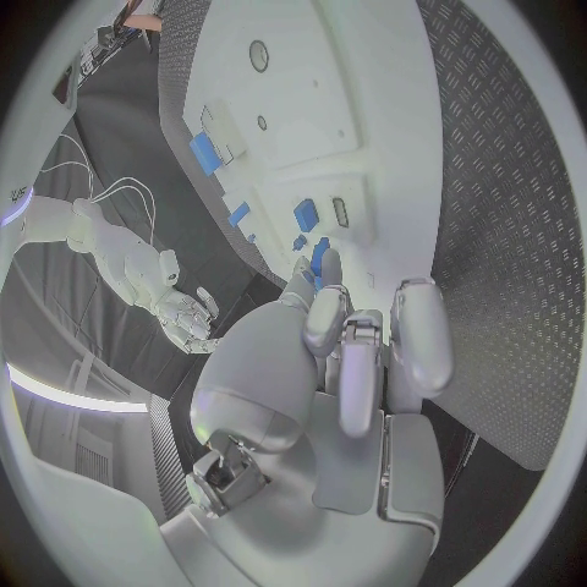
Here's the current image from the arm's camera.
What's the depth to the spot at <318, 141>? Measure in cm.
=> That's 10.0 centimetres.
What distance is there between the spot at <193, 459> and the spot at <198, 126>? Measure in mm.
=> About 1450 millimetres apart.
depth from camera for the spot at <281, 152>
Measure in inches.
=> Close to 5.2 inches.
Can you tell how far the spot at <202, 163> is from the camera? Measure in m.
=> Around 0.218 metres.
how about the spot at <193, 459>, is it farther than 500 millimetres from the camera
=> yes
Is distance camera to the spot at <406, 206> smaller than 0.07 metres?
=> no
